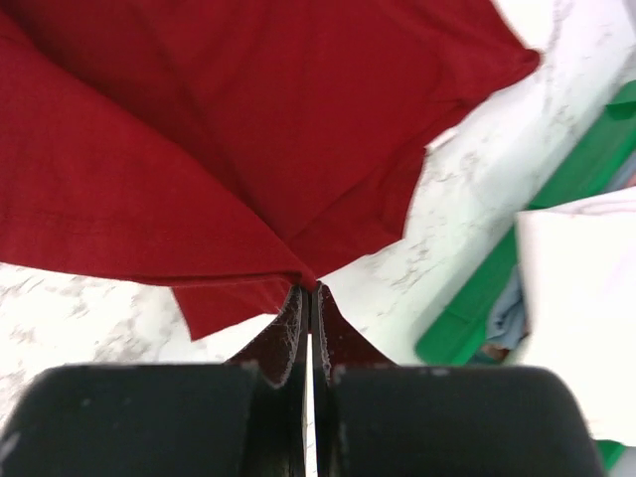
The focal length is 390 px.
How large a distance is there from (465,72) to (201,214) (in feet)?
0.769

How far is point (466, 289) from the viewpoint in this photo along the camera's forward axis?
35.2 centimetres

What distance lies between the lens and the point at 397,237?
0.317 m

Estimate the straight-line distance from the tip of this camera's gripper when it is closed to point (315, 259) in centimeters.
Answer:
15.2

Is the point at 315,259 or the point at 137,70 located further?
the point at 315,259

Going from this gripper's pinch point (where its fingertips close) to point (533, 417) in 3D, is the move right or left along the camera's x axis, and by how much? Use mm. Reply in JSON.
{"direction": "right", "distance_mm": 20}

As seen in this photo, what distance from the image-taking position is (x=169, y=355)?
0.935 feet

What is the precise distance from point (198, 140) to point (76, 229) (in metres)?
0.095

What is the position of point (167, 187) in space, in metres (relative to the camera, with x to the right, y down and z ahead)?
(-0.089, -0.031, 0.233)

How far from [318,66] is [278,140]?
0.061 meters

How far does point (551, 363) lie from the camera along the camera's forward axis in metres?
0.293

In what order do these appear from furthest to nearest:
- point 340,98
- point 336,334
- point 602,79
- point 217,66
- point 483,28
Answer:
1. point 602,79
2. point 483,28
3. point 340,98
4. point 217,66
5. point 336,334

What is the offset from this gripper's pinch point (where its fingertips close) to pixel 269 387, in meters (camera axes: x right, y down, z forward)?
(-0.003, -0.005, -0.107)

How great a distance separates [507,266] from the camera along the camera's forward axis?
1.084 ft

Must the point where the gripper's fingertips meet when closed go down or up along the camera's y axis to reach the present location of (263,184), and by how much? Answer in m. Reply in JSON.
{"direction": "up", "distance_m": 0.060}

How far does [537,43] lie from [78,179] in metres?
0.383

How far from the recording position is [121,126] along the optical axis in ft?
0.767

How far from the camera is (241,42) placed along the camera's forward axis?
0.846 feet

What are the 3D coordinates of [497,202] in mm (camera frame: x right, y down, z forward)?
(167, -34, 357)

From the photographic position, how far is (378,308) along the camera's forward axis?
0.335 meters

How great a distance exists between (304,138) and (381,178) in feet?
0.229

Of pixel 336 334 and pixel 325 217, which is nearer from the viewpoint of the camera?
pixel 336 334

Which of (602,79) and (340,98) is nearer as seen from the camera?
(340,98)

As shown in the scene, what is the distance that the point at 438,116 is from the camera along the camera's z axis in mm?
311

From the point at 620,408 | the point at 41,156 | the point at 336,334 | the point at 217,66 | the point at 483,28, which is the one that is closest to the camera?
the point at 336,334

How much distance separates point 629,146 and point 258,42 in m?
0.304

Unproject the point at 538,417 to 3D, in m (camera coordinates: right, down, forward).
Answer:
(0.018, 0.015, 0.031)
